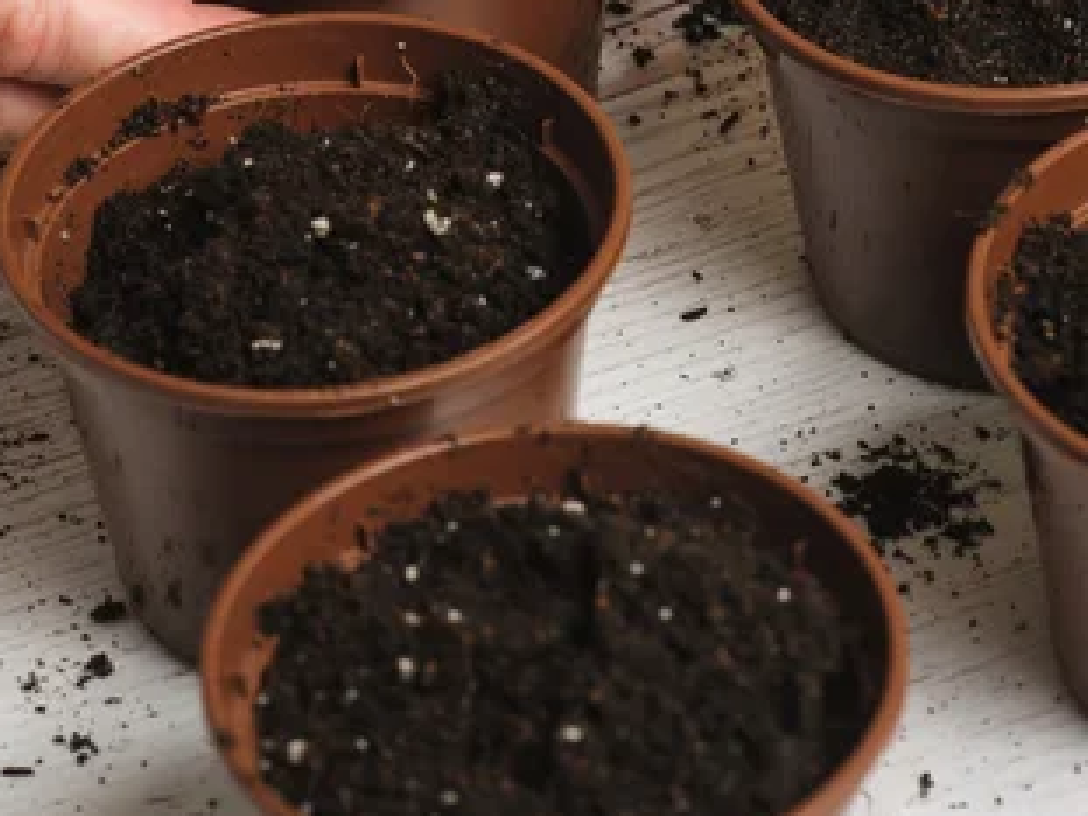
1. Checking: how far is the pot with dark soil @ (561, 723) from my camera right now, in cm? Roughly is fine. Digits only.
54
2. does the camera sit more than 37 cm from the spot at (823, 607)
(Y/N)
Y
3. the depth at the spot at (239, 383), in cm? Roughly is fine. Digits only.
61
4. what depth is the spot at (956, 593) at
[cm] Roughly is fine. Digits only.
63
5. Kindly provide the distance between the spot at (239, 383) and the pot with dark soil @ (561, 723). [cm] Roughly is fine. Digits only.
9
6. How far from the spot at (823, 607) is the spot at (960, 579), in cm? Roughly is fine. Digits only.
8
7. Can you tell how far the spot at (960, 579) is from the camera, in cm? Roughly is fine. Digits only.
63
